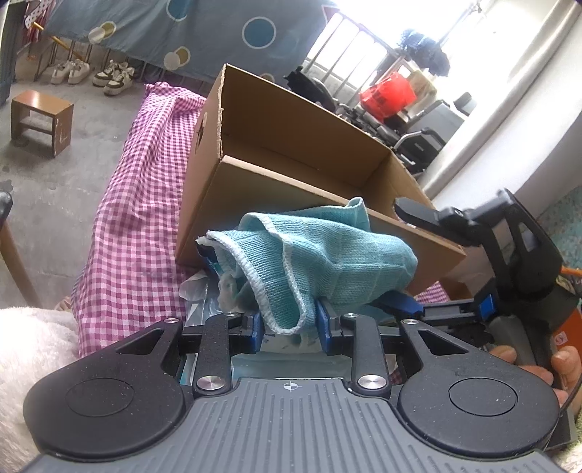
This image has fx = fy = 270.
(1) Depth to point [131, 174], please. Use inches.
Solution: 8.8
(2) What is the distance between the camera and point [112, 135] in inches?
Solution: 34.4
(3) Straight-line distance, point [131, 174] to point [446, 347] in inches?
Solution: 10.7
